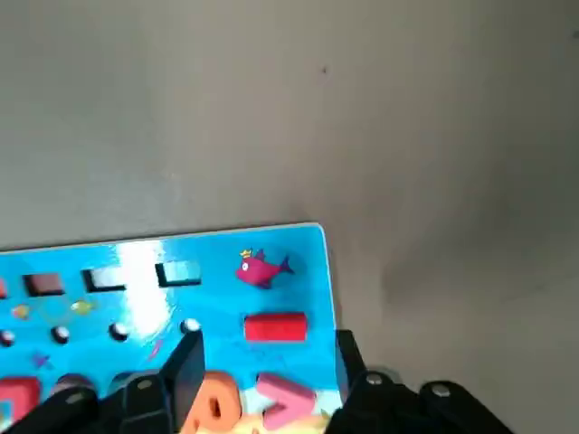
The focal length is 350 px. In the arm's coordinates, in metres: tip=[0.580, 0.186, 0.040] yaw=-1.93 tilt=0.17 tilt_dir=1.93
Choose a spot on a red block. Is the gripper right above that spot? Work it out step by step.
Red block: pixel (264, 327)
Where the gripper would land: (282, 306)
Offset right in the image ≈ -0.009 m
Offset up in the image ≈ -0.009 m
Image right, in the arm's axes = (cos(yaw), sin(yaw)) = (cos(-1.93), sin(-1.93)) = (-0.352, -0.936)
Image up, in the arm's axes = (-sin(yaw), cos(yaw)) = (0.936, -0.352)
Move = offset right × image right + offset up × image up = -0.009 × (-0.352, -0.936) + (-0.009) × (0.936, -0.352) = (-0.005, 0.012) m
Goal = tip + move = (0.580, 0.186) + (-0.005, 0.012) = (0.575, 0.198) m
Length of the move = √((-0.005)² + 0.012²) = 0.013 m
Lined up (within 0.02 m)? 0.013 < 0.02, so yes
